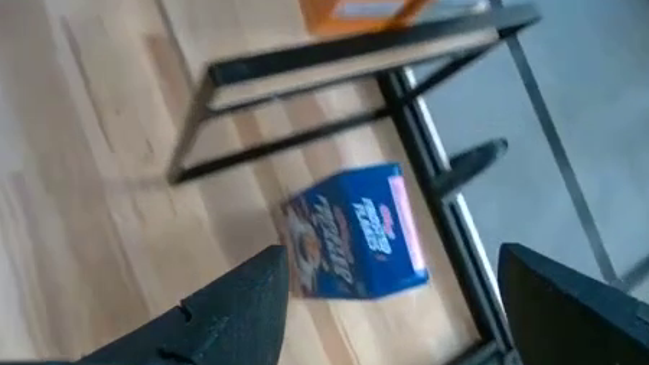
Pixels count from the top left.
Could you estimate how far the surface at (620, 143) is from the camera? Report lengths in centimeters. 197.6 centimeters
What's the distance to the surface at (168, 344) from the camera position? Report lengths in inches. 2.5 inches
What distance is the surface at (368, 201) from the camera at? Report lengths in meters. 0.261 meters
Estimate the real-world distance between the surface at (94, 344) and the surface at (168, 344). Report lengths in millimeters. 280 millimeters
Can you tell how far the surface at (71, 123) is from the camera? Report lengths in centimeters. 32.4 centimeters
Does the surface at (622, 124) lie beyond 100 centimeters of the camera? yes
